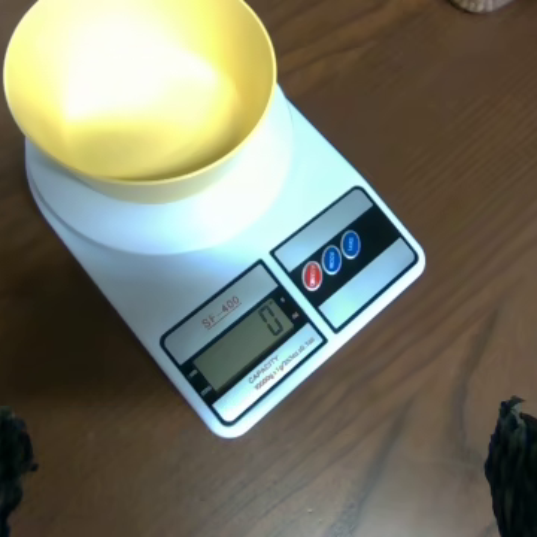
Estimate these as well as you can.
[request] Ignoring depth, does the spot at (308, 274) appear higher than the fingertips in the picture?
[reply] yep
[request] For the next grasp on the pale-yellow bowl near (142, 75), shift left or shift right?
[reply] left
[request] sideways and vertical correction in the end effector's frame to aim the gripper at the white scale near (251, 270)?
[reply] left by 0.6 centimetres, down by 4.0 centimetres
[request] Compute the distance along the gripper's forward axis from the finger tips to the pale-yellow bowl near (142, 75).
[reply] around 21.1 centimetres
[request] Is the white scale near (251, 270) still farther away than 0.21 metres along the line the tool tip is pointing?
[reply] nope
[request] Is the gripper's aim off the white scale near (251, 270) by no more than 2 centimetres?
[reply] nope
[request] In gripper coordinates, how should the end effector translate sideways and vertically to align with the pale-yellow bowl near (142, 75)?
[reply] left by 6.5 centimetres, up by 5.2 centimetres
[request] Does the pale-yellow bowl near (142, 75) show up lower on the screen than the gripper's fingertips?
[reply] nope
